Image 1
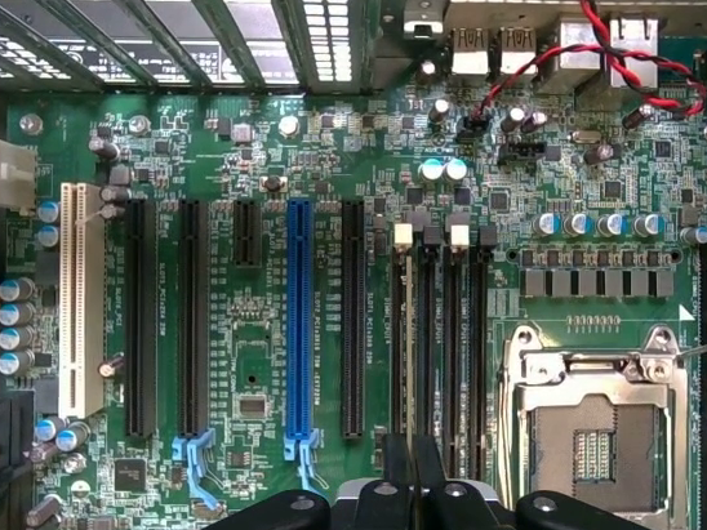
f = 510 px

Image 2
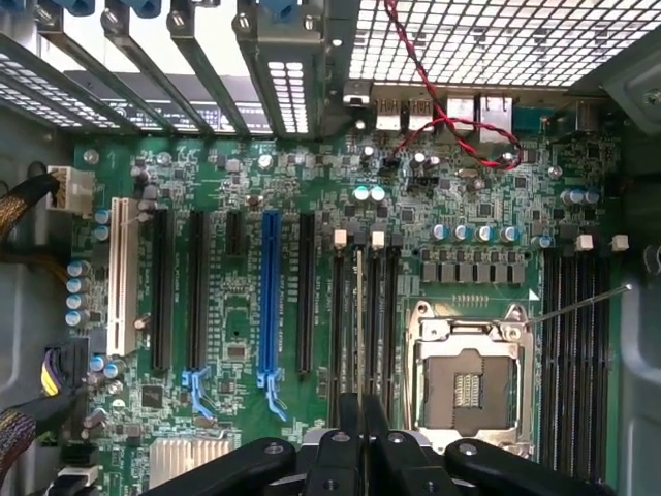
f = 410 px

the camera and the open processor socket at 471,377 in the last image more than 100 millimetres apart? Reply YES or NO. YES
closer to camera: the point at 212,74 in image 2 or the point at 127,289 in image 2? point at 212,74 in image 2
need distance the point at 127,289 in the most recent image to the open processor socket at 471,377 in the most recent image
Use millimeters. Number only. 201
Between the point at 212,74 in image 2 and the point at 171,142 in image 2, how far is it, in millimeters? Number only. 91
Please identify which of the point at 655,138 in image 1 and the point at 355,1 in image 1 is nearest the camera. point at 355,1 in image 1
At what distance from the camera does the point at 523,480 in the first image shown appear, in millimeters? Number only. 197
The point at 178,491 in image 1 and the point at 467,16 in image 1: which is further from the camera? point at 178,491 in image 1
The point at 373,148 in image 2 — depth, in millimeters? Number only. 237
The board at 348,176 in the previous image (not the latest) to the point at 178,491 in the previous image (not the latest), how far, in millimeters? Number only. 141
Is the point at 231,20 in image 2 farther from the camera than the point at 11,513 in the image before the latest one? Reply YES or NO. NO
